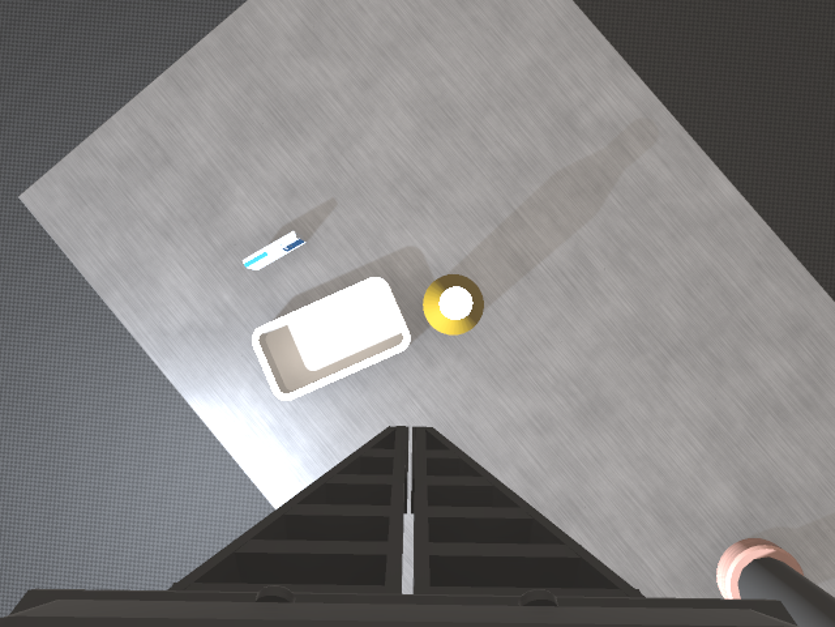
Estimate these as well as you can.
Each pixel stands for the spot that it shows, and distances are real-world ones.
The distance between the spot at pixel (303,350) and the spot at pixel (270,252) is 0.121 metres.
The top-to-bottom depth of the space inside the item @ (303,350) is 0.023 metres.
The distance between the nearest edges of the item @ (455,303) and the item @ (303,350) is 0.024 metres.
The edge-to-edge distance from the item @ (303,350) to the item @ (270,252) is 0.068 metres.
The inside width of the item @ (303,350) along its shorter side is 0.076 metres.
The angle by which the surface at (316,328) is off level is 0°.
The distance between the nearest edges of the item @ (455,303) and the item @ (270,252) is 0.161 metres.
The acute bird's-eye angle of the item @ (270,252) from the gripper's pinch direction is 31°.
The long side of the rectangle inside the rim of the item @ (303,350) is 0.155 metres.
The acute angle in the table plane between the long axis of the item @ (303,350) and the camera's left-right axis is 24°.
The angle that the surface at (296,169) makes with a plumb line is 90°.
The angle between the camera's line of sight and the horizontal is 89°.
